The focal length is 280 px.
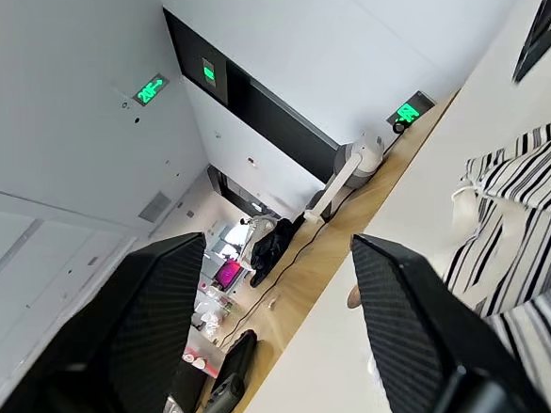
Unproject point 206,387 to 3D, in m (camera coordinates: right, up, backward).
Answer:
(-0.188, -0.495, -0.753)

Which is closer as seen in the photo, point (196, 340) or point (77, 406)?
point (77, 406)

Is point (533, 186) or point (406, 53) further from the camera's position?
point (406, 53)

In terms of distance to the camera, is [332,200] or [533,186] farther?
[332,200]

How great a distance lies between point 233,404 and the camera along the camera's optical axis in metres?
0.472

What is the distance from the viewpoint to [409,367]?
2.37 inches

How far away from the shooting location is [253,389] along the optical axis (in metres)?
0.462

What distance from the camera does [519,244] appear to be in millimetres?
181

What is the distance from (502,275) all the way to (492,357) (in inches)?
6.80

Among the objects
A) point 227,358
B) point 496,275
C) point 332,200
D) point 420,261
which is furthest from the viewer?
point 332,200

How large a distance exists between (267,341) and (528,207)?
51.3 centimetres

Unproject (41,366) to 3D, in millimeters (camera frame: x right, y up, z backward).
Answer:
(-40, -28, -48)

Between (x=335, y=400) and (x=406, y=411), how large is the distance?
0.237 m

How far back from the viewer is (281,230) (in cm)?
136.4

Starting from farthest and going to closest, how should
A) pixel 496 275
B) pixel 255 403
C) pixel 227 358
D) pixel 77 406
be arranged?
1. pixel 227 358
2. pixel 255 403
3. pixel 496 275
4. pixel 77 406

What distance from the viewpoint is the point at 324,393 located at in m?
0.276

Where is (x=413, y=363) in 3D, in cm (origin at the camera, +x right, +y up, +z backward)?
(3.0, -3.4, -5.8)

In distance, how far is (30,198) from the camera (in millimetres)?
2271

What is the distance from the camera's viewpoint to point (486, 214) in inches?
8.99

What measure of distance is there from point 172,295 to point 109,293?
17 millimetres

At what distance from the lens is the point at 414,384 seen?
58 millimetres

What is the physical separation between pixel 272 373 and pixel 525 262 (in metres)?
0.375

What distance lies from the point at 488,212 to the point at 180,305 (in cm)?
25.2
